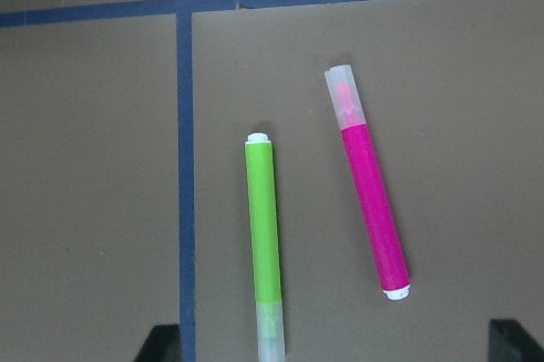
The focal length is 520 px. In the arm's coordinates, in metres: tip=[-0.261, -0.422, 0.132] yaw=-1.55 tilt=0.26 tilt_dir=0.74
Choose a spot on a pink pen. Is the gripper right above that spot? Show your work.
Pink pen: at (391, 266)
Where the gripper would land: (358, 270)
Offset right in the picture ≈ 0.018 m
Offset up in the picture ≈ 0.005 m
Picture right, in the arm's axes = (cos(yaw), sin(yaw)) = (cos(-1.55), sin(-1.55)) = (0.021, -1.000)
Picture up, in the arm's axes = (-sin(yaw), cos(yaw)) = (1.000, 0.021)
Move = offset right × picture right + offset up × picture up = 0.018 × (0.021, -1.000) + 0.005 × (1.000, 0.021) = (0.005, -0.018) m
Target = tip + move = (-0.261, -0.422) + (0.005, -0.018) = (-0.256, -0.440) m
Distance to move = √(0.005² + (-0.018)²) = 0.019 m
Lined up (within 0.02 m)? 0.019 < 0.02, so yes
